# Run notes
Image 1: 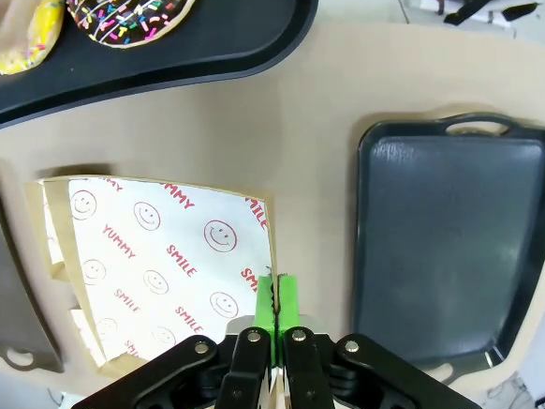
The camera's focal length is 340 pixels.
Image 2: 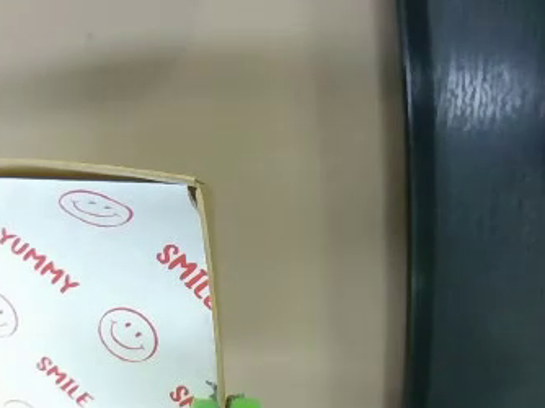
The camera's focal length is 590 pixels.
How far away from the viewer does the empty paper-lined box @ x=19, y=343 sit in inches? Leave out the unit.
6.0
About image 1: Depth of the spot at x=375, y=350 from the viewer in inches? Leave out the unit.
3.7
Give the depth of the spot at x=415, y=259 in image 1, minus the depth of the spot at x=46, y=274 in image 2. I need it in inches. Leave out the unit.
9.7
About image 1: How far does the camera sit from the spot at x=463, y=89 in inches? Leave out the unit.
12.5
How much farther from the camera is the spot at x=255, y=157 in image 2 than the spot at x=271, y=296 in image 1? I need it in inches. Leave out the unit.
6.5
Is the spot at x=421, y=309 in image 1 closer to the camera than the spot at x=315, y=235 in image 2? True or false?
false
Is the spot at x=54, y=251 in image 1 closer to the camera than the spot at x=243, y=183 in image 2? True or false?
false
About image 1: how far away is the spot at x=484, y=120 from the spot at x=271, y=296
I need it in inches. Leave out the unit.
12.0
